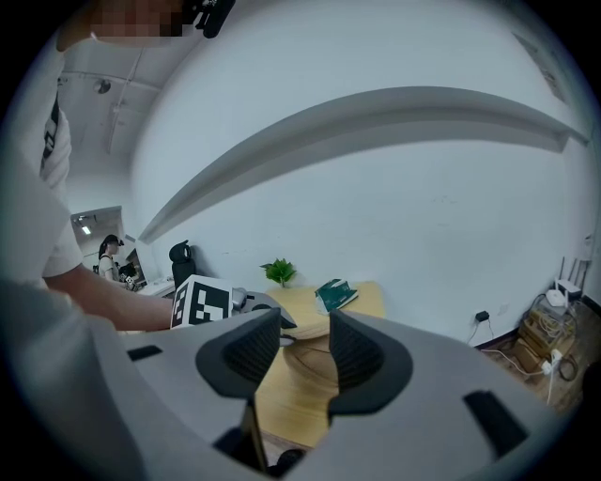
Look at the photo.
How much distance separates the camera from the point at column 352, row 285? 63.8 cm
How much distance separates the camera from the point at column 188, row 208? 101.1 cm
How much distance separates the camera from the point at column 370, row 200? 55.1 cm
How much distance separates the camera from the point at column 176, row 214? 112.3 cm
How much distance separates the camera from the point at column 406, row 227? 52.1 cm
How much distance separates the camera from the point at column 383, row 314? 41.0 cm
